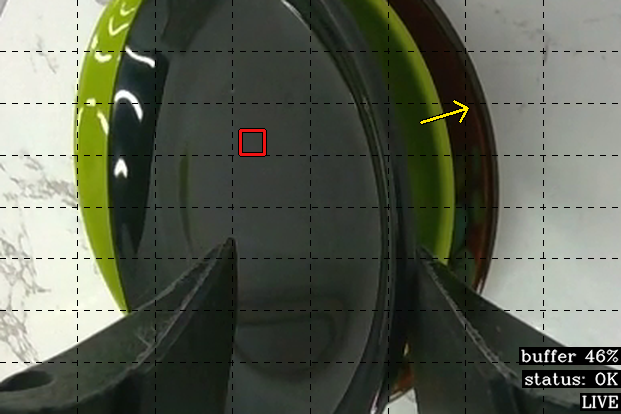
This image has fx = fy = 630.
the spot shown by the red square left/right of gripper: left
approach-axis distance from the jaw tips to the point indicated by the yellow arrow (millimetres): 31
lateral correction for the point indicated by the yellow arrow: right
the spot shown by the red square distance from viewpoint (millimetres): 175
